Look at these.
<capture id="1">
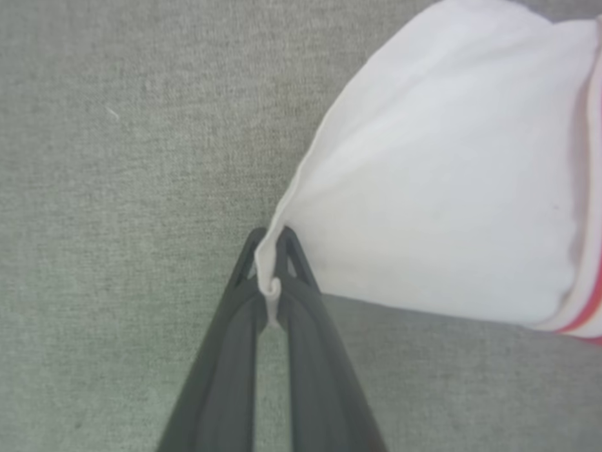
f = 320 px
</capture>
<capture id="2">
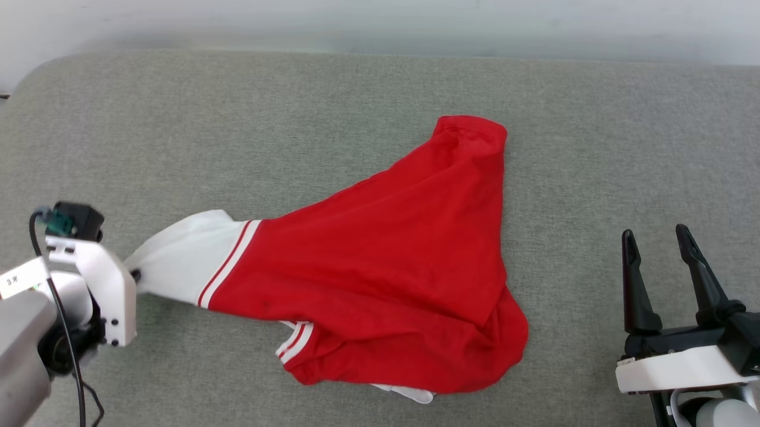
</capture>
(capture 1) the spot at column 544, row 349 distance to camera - 0.121 meters
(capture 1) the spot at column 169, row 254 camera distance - 0.120 meters
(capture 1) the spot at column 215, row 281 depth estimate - 0.120 meters
